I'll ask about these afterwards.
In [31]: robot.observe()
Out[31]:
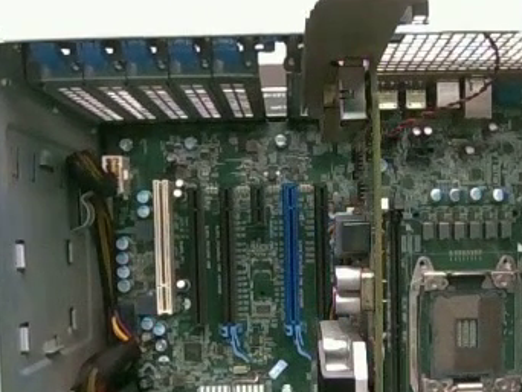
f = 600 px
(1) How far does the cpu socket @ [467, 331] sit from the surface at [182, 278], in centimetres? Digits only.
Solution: 19.3
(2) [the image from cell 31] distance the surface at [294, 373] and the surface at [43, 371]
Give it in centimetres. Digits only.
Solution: 16.2
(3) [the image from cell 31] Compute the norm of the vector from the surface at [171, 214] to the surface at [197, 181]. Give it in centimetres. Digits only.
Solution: 2.8
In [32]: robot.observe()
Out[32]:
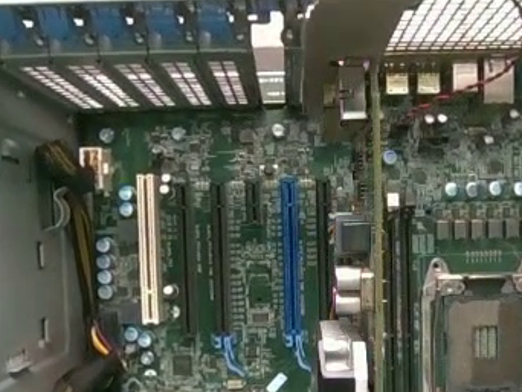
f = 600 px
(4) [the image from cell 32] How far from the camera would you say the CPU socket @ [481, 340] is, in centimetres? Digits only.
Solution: 34.5
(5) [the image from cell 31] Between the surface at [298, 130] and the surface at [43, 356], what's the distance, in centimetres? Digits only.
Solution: 20.7
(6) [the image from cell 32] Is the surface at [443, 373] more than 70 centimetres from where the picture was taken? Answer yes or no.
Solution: no
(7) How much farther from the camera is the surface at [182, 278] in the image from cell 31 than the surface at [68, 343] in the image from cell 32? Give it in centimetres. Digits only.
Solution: 6.5
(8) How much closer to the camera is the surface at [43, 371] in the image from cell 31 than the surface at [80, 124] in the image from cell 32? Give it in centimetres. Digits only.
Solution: 7.2
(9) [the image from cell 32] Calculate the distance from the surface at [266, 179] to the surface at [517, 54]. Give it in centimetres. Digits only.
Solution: 15.5
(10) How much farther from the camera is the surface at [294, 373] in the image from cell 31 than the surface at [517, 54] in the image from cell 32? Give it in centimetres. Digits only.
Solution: 6.4
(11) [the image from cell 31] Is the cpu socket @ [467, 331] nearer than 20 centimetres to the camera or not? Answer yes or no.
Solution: no
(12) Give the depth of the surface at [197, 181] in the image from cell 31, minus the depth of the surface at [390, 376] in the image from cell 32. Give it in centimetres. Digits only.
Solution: 5.7
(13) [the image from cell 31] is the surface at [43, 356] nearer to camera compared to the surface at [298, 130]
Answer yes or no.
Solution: yes
